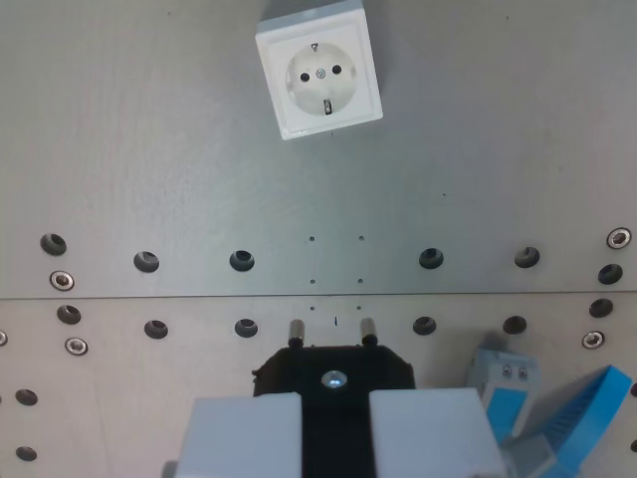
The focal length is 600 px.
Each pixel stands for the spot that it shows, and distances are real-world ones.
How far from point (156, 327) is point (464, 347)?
24.6 centimetres

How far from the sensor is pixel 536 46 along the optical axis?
0.379 meters

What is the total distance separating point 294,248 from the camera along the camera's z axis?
0.442 metres

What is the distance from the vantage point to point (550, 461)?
0.496 meters

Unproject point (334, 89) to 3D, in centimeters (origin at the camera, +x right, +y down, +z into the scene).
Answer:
(0.8, -9.1, 35.4)

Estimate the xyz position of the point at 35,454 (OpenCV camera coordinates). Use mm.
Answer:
(-255, 188, 541)

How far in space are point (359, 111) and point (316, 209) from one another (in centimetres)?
10.1

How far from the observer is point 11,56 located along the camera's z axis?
0.378 m

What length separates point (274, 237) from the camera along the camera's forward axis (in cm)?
43.8

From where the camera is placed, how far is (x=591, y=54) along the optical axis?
0.383 m

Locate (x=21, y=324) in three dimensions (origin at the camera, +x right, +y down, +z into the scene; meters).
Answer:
(-0.234, 0.062, 0.473)

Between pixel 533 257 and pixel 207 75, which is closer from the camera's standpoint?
pixel 207 75

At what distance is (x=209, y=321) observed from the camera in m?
0.472

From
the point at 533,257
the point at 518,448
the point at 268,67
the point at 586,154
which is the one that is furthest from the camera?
the point at 518,448

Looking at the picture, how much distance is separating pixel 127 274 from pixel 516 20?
31.8cm

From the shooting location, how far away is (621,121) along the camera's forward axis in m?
0.403

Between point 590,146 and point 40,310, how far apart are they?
0.419 m

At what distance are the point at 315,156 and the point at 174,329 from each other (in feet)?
0.593

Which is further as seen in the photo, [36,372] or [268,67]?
[36,372]

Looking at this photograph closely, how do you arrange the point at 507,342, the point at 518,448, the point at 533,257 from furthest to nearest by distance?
the point at 518,448, the point at 507,342, the point at 533,257

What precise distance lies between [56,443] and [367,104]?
16.19 inches

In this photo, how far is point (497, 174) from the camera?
419mm

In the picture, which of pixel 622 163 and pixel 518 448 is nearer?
pixel 622 163
